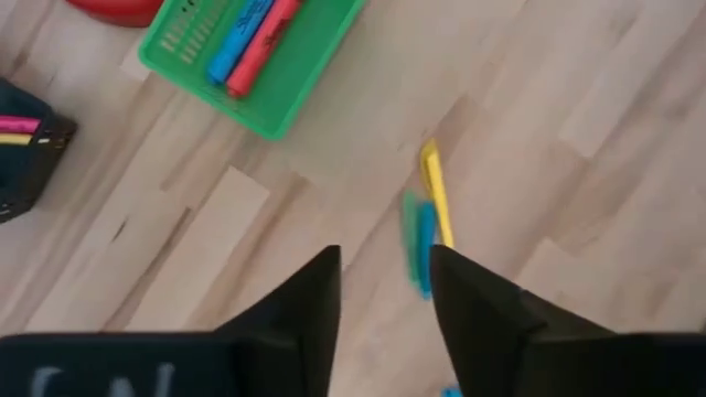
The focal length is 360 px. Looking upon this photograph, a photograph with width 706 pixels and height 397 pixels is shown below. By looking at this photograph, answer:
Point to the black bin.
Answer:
(23,154)

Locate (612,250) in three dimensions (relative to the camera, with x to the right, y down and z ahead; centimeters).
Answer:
(24.6, 4.7, 33.9)

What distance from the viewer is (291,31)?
29.7cm

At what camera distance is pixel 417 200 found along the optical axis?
321mm

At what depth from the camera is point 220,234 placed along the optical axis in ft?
1.027

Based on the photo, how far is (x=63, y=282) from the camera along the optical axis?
308mm

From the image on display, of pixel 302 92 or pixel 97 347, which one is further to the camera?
pixel 302 92

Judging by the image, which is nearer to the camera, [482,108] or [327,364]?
[327,364]

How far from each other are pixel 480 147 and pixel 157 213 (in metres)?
0.291

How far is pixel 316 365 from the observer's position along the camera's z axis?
0.228ft

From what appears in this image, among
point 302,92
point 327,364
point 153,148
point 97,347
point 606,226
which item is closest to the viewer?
point 97,347

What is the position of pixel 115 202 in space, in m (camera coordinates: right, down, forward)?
(-0.207, 0.001, 0.304)

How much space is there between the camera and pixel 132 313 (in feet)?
1.031

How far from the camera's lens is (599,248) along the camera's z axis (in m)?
0.338

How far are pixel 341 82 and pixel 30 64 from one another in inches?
10.03

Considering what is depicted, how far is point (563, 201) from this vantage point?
33.1 centimetres

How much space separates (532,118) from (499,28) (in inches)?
3.35

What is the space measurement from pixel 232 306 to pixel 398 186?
0.602 ft

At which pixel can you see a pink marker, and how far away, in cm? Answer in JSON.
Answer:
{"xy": [20, 125], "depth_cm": 28.4}
